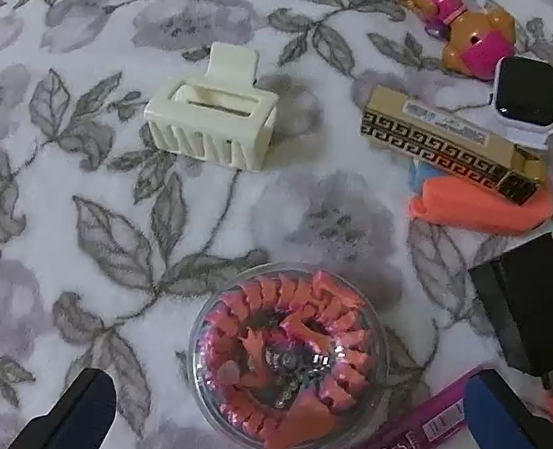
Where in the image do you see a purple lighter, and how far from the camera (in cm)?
[399,435], 13.7 cm

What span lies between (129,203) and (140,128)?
4.0 cm

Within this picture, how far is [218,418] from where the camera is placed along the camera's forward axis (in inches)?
5.11

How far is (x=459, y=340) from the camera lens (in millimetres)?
161

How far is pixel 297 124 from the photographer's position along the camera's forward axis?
7.64 inches

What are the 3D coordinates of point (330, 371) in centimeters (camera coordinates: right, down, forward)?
(1.8, 4.9, 13.1)

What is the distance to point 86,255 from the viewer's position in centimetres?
17.0

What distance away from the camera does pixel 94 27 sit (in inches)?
8.61

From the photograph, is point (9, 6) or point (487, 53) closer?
point (487, 53)

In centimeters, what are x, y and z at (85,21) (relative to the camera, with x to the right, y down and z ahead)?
(-12.1, -13.1, 22.1)

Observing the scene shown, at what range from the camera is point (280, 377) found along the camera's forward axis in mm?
131

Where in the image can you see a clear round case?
[288, 361]

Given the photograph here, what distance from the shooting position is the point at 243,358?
13.3 cm

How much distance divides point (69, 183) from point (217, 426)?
13.0 cm

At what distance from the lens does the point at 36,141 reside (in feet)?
0.621

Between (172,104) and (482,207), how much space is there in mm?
137

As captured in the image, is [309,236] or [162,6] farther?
[162,6]

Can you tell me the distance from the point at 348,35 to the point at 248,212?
12.2 centimetres

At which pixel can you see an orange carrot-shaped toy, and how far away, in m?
(485,205), 0.162 m
